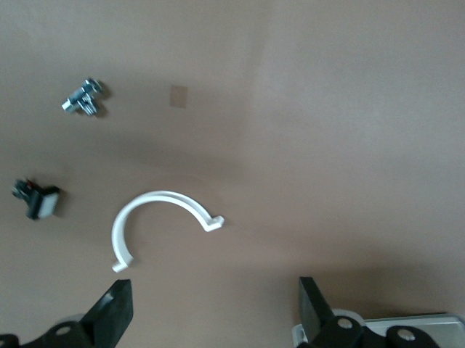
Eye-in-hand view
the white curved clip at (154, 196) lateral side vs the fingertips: left
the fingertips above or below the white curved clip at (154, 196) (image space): below
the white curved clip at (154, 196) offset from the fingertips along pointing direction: 26.3 cm
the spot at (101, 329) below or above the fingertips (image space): below
